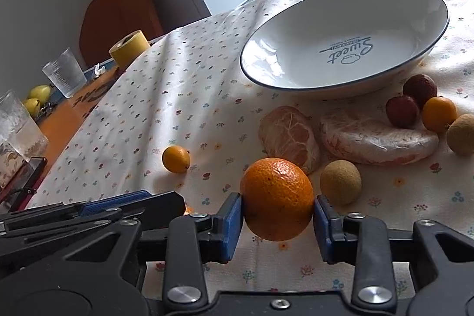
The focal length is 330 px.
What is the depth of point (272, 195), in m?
0.130
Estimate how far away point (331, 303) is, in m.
0.055
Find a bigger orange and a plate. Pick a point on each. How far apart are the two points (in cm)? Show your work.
Bigger orange: at (276, 205), depth: about 12.9 cm
Plate: at (423, 9), depth: about 28.7 cm
Difference in the image plane: about 20.5 cm
Depth difference = 28.7 - 12.9 = 15.8 cm
Straight-line distance = sqrt(difference in the image plane^2 + depth difference^2) = sqrt(20.5^2 + 15.8^2) = 25.9 cm
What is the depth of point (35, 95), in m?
0.718
